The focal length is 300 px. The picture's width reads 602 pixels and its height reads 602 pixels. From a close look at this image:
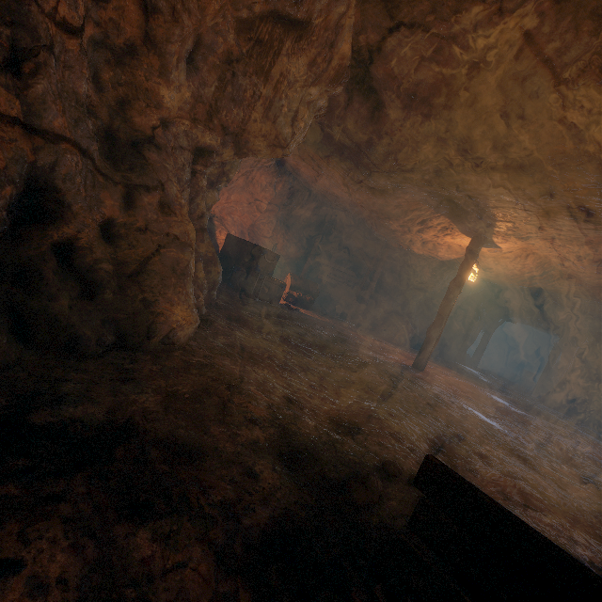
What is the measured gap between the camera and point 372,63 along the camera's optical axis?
479 cm

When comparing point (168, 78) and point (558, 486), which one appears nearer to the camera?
point (168, 78)

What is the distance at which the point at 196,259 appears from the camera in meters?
5.62

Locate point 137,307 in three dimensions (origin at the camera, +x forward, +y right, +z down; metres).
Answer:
(3.17, -1.72, 0.06)

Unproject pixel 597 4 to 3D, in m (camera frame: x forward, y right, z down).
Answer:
(2.94, 2.89, -2.89)

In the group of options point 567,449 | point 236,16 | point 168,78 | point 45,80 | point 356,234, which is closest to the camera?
point 45,80

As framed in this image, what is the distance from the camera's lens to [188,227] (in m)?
4.28

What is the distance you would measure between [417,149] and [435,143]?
0.47 m

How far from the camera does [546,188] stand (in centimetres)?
550

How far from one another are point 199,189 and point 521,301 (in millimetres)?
18601

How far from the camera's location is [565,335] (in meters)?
18.2

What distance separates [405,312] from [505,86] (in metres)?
14.1

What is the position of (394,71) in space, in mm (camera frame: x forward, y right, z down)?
(4625, 1438, -3534)

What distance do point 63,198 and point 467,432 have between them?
662 centimetres

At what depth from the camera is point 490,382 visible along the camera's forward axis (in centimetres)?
1557

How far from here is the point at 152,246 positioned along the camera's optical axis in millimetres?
3744

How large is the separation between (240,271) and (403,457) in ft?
28.0

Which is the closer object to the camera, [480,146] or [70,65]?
[70,65]

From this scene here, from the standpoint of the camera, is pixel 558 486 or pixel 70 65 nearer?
pixel 70 65

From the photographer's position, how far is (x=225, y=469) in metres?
2.04

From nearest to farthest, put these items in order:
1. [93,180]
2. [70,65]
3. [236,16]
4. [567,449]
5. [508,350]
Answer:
1. [70,65]
2. [93,180]
3. [236,16]
4. [567,449]
5. [508,350]

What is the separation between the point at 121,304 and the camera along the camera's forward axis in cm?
314

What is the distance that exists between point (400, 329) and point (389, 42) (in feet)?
42.3
